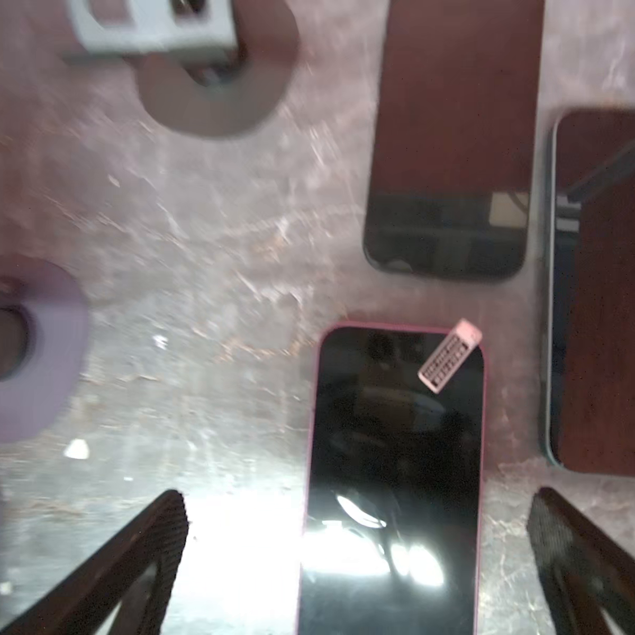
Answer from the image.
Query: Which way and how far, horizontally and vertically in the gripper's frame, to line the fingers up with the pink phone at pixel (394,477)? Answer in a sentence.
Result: The gripper should go 1.8cm right and 3.6cm down.
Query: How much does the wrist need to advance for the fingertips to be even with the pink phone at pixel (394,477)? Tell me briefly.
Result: 4.0cm along the approach axis.
